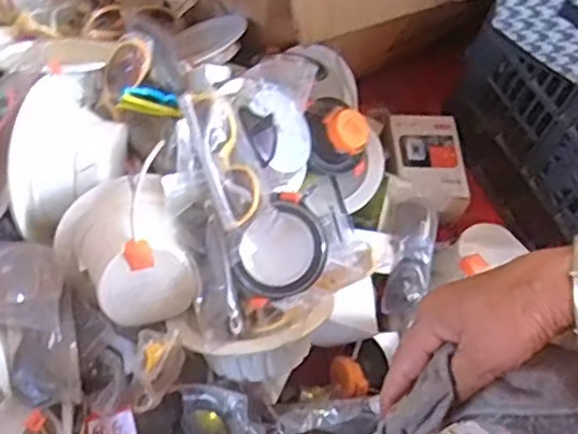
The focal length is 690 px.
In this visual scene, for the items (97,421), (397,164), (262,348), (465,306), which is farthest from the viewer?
(397,164)

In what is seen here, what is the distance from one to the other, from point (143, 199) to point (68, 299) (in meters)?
0.14

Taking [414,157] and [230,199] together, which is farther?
[414,157]

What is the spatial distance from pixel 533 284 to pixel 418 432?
11.3 centimetres

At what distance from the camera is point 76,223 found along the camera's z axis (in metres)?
0.68

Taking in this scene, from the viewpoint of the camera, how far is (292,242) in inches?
26.13

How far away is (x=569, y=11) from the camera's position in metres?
0.73

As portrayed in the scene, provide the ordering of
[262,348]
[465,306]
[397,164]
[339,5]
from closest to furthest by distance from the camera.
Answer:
[465,306]
[262,348]
[339,5]
[397,164]

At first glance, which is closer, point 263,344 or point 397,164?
point 263,344

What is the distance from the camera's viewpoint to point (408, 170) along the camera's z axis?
3.130 feet

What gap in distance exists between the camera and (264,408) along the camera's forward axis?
72.0cm

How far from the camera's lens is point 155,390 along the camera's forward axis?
65.0 cm

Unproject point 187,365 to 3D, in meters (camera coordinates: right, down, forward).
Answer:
(-0.111, 0.162, 0.739)

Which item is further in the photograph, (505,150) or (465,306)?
(505,150)

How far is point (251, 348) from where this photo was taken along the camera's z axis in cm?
64.4

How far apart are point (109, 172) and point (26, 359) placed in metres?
0.21

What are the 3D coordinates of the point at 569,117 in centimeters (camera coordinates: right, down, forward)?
(34.0, -12.0, 87.6)

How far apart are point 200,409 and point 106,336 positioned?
0.435ft

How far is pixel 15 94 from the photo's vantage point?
0.73 metres

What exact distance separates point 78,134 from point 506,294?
19.06 inches

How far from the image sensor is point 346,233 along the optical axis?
0.85 meters

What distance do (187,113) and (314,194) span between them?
0.24m

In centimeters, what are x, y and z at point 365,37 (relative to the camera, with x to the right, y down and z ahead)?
(10.7, -25.6, 100.6)
